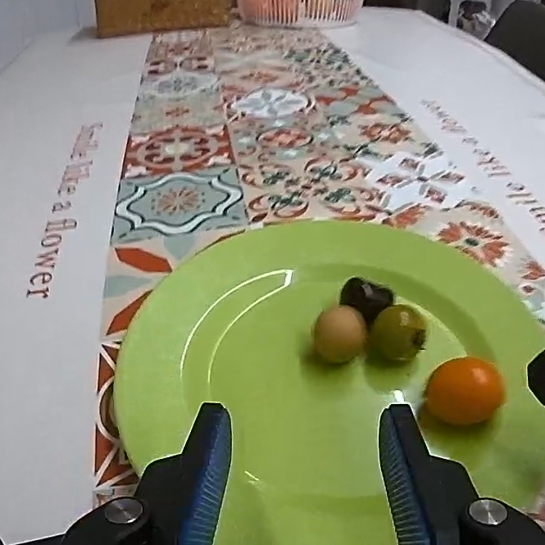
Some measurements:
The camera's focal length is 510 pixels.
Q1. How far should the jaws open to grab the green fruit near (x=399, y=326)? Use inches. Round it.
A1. 1 in.

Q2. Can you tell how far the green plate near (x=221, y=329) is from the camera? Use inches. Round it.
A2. 10 in.

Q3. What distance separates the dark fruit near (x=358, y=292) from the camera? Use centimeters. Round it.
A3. 26 cm.

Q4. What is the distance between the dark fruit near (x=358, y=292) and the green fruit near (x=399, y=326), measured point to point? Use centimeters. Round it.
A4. 3 cm.

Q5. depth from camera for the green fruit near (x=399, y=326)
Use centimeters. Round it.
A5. 24 cm.

